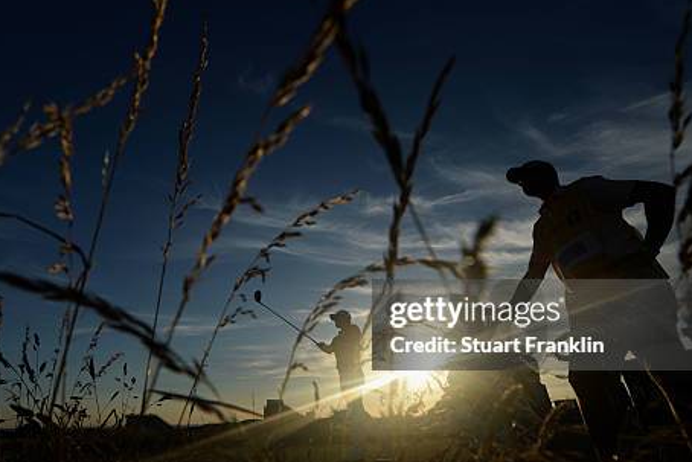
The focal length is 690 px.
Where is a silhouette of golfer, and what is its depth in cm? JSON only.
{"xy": [604, 255], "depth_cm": 359.6}
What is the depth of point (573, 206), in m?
3.825
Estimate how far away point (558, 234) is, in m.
3.904
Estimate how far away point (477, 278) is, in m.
1.327
